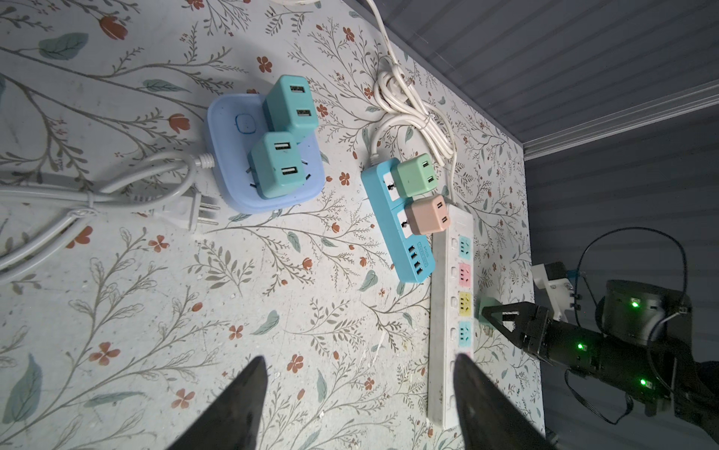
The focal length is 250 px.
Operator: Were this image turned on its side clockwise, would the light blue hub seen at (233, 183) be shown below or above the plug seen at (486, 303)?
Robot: Above
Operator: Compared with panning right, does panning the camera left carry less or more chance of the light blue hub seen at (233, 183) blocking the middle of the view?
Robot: More
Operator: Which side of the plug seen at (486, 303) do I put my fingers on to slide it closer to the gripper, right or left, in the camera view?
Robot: Right
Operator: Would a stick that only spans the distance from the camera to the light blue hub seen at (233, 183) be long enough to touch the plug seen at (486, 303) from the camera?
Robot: No
